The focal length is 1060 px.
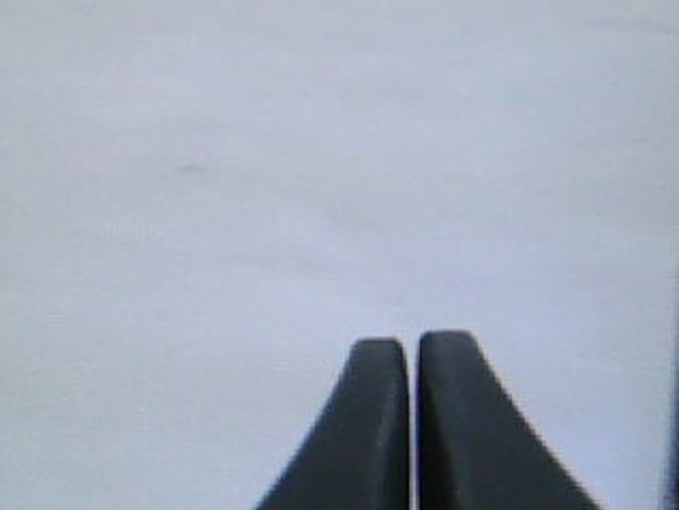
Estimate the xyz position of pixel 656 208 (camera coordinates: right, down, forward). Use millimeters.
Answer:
(274, -39, 904)

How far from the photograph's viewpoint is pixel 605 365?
996mm

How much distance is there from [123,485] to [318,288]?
37.0cm

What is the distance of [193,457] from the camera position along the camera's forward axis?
3.888 feet

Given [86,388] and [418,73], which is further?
[86,388]

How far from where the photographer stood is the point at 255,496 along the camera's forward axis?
119.0 cm

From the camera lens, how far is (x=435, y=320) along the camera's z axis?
101.6cm

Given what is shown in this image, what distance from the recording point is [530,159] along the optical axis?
91.0 centimetres

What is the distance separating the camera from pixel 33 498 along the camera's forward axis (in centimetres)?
128.2

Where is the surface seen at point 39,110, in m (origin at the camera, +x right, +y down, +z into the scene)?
(-0.282, -0.137, 1.014)

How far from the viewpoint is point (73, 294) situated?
1115 millimetres

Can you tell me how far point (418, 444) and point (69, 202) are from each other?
3.256 ft

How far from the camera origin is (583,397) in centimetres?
102.0

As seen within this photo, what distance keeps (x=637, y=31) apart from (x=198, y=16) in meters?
0.38

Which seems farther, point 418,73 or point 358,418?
point 418,73

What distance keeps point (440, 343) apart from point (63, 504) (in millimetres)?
1236

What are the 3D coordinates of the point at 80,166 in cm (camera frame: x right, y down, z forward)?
(-24.8, -8.6, 103.3)

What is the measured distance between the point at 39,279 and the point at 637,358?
0.60 metres

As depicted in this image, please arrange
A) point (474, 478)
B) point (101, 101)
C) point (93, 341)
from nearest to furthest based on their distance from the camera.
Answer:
point (474, 478)
point (101, 101)
point (93, 341)

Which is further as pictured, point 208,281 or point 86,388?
point 86,388

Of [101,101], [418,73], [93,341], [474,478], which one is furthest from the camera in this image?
[93,341]

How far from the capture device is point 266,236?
101.9 cm

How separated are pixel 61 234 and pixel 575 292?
507 millimetres
